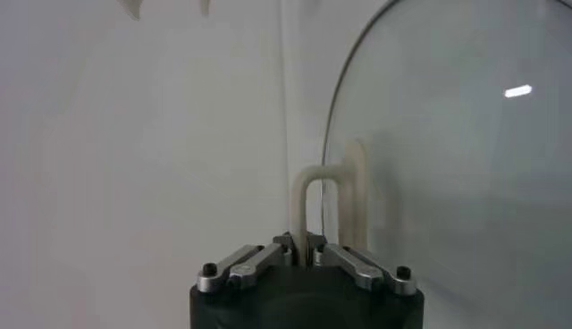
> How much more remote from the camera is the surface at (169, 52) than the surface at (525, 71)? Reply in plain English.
The additional distance from the camera to the surface at (169, 52), beyond the surface at (525, 71), is 42.8cm.
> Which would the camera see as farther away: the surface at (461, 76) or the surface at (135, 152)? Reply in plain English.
For the surface at (461, 76) versus the surface at (135, 152), the deeper object is the surface at (135, 152).
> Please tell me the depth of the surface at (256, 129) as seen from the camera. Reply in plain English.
The estimated depth of the surface at (256, 129) from the camera is 57.2cm.
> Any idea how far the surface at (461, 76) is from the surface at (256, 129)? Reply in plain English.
Between the surface at (461, 76) and the surface at (256, 129), the distance is 45.1cm.
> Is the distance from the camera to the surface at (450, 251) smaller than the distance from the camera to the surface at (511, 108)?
No
